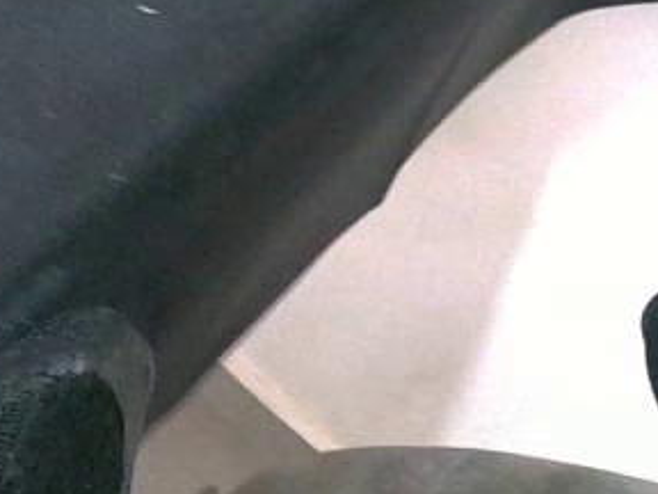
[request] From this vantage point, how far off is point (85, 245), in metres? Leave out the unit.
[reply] 0.135
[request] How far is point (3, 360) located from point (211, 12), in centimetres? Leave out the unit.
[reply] 9.4
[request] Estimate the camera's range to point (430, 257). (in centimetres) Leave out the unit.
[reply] 62.3
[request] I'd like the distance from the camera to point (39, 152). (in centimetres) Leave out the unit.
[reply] 13.9
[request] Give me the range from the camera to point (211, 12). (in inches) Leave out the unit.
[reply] 6.5
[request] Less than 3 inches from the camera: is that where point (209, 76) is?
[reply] No
